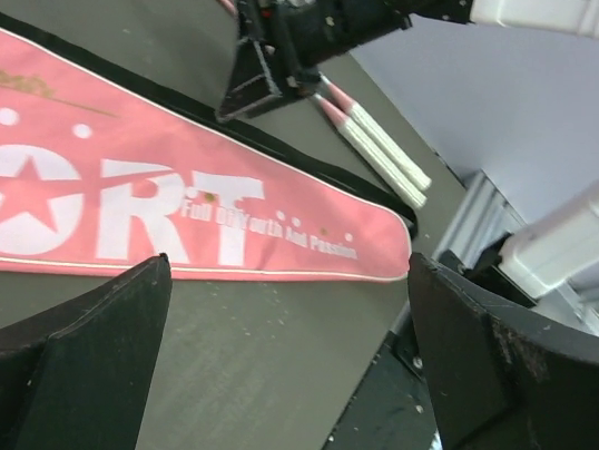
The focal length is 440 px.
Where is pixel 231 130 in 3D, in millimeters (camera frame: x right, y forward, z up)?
(-82, 511, 112)

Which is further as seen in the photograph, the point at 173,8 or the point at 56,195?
the point at 173,8

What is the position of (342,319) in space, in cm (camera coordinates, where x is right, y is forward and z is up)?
(4.9, 51.1, -10.9)

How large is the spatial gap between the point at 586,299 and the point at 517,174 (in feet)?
0.93

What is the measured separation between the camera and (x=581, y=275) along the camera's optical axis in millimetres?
797

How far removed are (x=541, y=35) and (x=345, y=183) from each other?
346mm

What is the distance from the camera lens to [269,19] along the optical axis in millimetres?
407

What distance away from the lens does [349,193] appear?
1.860 ft

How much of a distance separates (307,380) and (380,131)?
14.24 inches

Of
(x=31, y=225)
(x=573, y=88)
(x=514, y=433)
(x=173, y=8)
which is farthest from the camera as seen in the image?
(x=573, y=88)

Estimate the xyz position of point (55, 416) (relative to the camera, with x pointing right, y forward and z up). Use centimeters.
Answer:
(-4.4, 7.8, -3.5)

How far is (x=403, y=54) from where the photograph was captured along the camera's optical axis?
711 millimetres

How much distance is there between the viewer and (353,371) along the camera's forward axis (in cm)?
49.5

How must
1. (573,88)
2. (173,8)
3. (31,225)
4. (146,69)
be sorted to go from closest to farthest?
(31,225) → (146,69) → (173,8) → (573,88)

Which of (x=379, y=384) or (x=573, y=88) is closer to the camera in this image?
(x=379, y=384)

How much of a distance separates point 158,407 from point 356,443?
214 millimetres

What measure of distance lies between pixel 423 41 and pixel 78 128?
1.758 feet

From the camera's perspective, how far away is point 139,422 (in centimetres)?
12.2

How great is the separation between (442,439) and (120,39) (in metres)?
0.51

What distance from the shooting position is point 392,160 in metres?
0.64

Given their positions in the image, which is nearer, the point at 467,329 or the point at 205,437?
the point at 467,329

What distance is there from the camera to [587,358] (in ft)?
0.22

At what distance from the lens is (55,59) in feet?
1.34
